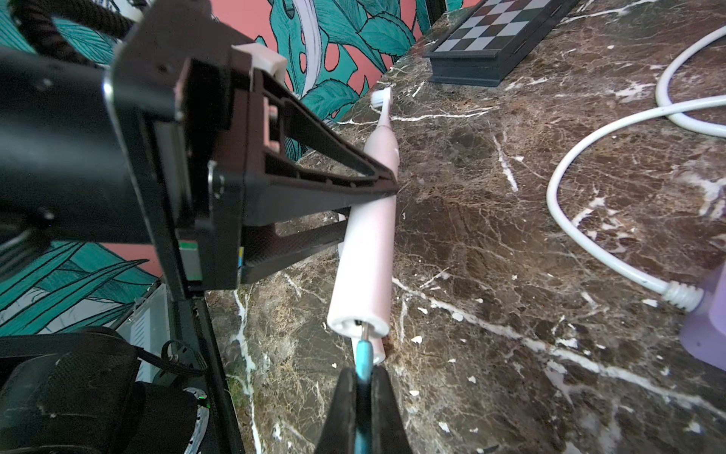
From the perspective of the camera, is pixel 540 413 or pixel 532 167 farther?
pixel 532 167

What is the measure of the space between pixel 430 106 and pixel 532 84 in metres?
0.13

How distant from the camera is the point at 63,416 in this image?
155mm

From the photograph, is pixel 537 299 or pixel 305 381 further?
pixel 305 381

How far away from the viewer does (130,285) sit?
447 mm

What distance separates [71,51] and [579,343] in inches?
11.00

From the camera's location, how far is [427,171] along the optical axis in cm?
30.5

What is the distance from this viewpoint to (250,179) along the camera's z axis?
7.5cm

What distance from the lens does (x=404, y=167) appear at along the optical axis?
329mm

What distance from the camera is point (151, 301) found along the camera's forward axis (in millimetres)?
431

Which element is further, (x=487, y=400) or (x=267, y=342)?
(x=267, y=342)

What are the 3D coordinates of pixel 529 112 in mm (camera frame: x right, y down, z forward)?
(190, -127, 284)

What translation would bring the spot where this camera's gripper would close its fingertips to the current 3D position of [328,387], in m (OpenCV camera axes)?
(-0.027, 0.070, 0.119)

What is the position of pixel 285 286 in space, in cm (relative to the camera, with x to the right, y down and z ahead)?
(-8.9, 6.0, 30.6)

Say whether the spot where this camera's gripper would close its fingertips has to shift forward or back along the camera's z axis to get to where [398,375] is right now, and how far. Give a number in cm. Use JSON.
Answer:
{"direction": "forward", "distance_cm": 10.0}

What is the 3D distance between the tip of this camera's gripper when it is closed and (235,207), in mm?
72

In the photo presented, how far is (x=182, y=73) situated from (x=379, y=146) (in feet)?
0.38

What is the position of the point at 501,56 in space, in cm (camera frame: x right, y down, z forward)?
(17.6, -20.5, 31.5)

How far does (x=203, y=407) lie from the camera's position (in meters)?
0.24

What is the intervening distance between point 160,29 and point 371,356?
0.360ft

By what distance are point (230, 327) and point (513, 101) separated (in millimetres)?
426

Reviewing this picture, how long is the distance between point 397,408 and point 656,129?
30.2 centimetres

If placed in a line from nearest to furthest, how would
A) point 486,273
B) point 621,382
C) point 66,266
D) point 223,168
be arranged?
point 223,168, point 621,382, point 486,273, point 66,266

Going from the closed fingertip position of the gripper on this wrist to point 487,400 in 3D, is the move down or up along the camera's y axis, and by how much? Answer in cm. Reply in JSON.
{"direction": "down", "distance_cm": 4.9}

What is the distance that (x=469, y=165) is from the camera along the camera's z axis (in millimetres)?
281

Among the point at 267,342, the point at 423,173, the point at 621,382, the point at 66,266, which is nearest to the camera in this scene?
the point at 621,382

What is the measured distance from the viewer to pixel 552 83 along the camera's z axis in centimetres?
29.4
